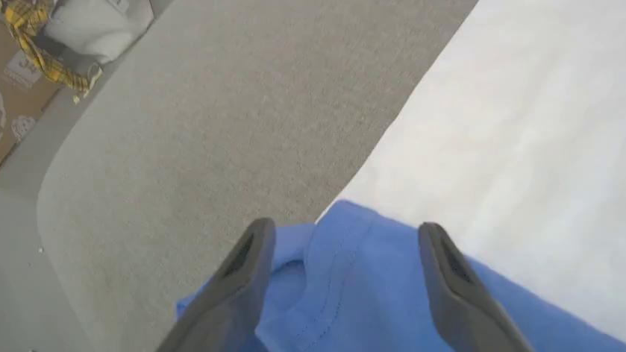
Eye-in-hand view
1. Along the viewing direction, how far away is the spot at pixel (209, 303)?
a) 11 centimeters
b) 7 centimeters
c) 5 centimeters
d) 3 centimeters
b
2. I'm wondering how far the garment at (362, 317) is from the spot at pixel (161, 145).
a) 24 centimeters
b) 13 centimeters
a
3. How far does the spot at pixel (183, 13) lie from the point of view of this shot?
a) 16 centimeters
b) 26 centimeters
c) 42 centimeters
c
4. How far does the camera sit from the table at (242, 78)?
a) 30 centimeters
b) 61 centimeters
a
